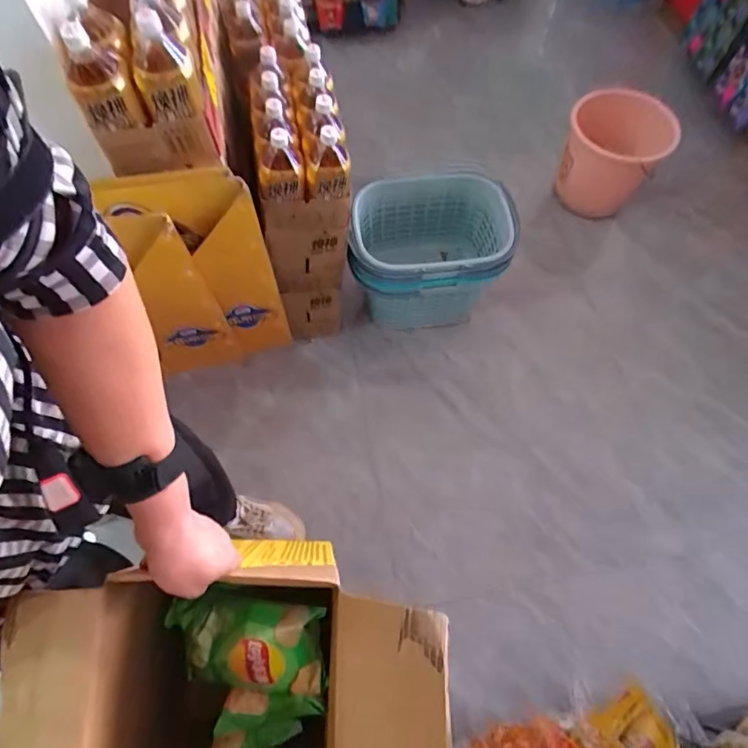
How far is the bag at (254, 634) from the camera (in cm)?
59.0
